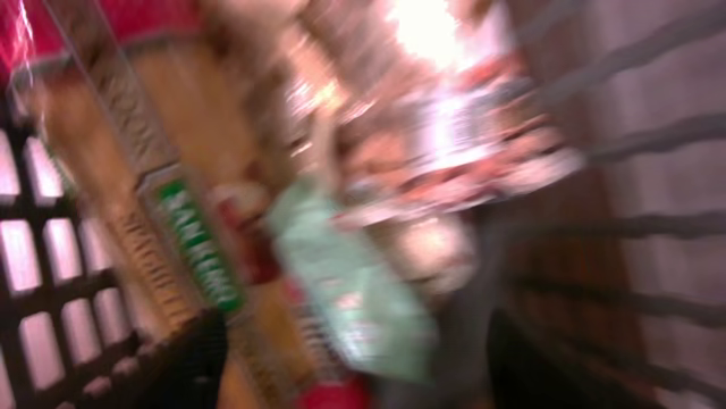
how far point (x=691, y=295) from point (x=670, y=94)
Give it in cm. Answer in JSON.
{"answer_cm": 16.3}

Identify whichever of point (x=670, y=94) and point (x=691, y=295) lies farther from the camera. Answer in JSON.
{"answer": "point (x=691, y=295)"}

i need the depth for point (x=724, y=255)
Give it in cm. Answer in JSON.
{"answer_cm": 27.4}

